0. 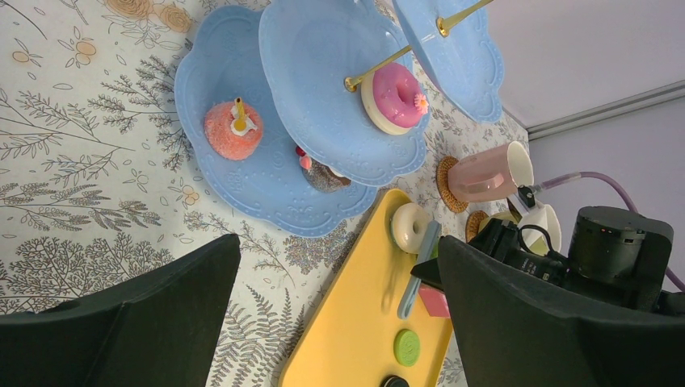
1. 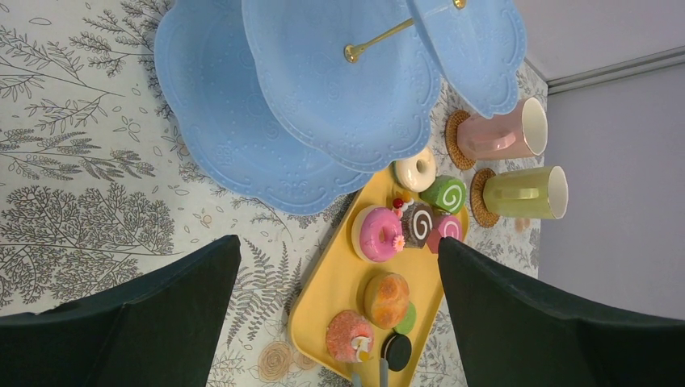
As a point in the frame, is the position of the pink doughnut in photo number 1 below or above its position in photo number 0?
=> below
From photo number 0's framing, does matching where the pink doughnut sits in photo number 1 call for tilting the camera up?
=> yes
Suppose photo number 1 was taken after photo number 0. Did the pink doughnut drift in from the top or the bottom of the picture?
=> the top
